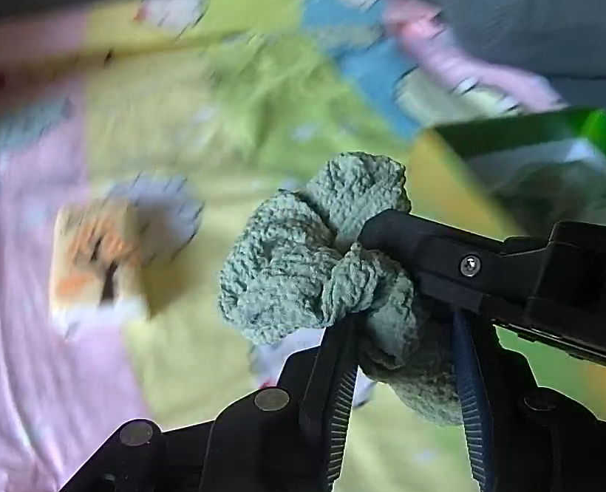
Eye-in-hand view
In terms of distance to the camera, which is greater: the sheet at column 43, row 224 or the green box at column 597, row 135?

the green box

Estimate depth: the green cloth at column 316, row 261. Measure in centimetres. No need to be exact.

12 centimetres

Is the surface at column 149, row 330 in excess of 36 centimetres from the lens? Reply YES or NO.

NO

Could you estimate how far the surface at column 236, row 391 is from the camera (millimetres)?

213 millimetres

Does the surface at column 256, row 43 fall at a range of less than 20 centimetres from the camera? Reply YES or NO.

NO

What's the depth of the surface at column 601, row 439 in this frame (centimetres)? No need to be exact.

6 centimetres

